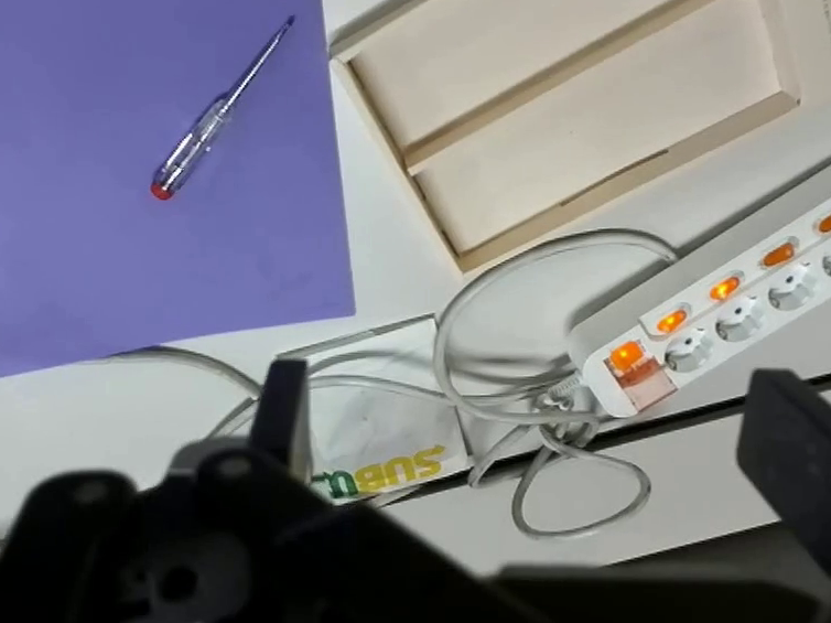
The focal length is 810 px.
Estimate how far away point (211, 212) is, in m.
0.545
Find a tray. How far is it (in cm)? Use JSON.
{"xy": [591, 70], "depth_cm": 50.6}
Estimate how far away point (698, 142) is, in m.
0.546
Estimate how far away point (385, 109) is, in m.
0.519
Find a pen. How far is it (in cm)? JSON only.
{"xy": [207, 127], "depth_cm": 51.2}
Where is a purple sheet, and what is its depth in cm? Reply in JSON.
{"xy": [83, 111], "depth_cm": 50.0}
